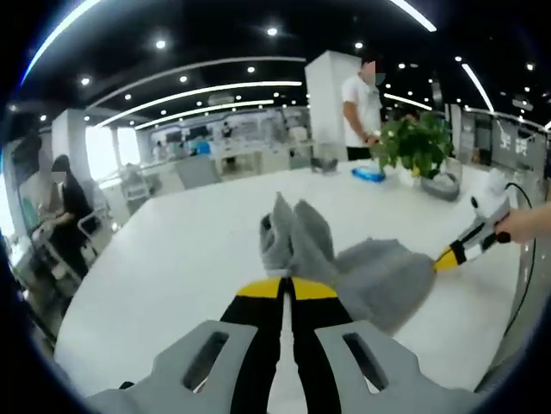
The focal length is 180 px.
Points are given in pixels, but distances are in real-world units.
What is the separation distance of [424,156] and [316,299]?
67.6 centimetres

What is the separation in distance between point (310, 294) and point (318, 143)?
295.6 cm

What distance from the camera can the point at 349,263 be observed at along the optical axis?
0.29 metres

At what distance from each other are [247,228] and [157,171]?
2572 millimetres

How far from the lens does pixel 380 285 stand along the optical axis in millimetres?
235

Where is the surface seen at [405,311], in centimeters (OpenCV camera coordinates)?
(18.1, 16.4, 18.8)

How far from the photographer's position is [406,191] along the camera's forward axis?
0.61 meters

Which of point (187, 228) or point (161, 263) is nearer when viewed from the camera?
point (161, 263)

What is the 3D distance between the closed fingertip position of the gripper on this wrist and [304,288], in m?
0.03

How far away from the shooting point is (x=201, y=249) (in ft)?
1.38

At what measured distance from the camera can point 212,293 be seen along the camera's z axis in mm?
281

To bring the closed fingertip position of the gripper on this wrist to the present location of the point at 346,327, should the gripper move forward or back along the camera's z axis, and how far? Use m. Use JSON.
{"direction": "back", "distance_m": 0.067}

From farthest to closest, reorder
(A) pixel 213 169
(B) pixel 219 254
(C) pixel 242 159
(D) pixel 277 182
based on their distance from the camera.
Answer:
(C) pixel 242 159 → (A) pixel 213 169 → (D) pixel 277 182 → (B) pixel 219 254

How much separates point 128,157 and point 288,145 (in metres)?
4.79

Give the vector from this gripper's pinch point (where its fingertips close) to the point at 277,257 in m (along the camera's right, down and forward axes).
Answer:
(-0.001, -0.009, 0.005)

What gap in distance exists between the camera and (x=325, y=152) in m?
3.00

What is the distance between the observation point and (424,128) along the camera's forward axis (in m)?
0.49

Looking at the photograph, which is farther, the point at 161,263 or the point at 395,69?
the point at 395,69

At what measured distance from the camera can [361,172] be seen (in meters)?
0.81

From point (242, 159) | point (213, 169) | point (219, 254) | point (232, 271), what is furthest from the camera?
point (242, 159)

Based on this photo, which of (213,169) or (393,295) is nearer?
(393,295)

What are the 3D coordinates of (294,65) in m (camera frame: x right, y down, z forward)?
(0.263, -3.117, 3.404)

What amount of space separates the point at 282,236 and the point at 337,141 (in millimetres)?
2806

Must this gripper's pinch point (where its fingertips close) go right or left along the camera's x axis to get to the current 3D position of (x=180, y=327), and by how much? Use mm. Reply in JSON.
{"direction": "left", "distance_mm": 159}

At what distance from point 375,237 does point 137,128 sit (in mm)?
6437

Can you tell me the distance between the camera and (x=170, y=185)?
2.31 metres

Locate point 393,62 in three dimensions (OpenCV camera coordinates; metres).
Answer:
(2.428, -3.036, 2.589)
